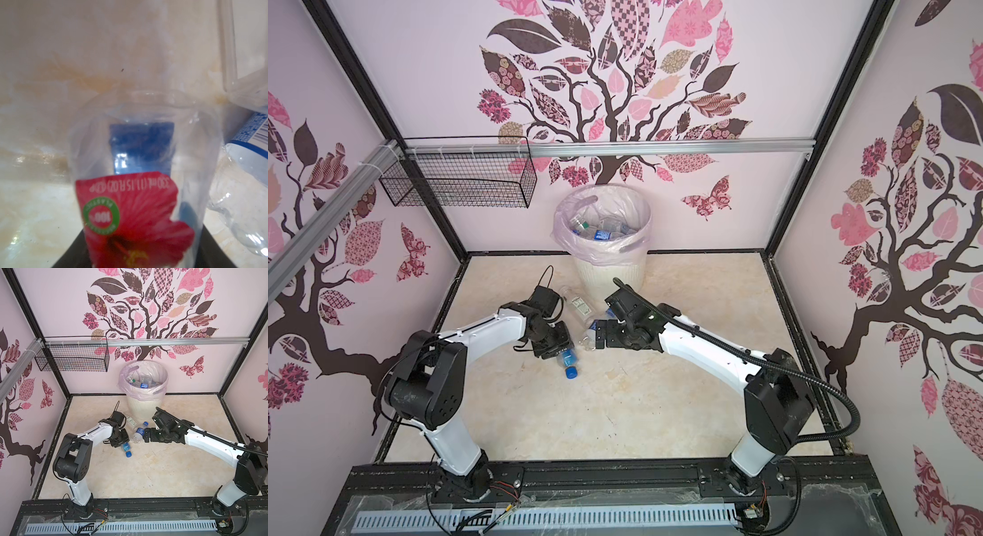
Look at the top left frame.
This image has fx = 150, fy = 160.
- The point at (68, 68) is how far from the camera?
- Roughly 8.0 centimetres.
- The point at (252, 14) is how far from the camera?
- Roughly 8.7 centimetres.
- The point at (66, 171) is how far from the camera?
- Roughly 10.2 centimetres.
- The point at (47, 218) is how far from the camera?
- Roughly 11.2 centimetres.
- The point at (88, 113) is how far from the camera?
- Roughly 9.1 centimetres.
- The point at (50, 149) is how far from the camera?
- Roughly 9.4 centimetres.
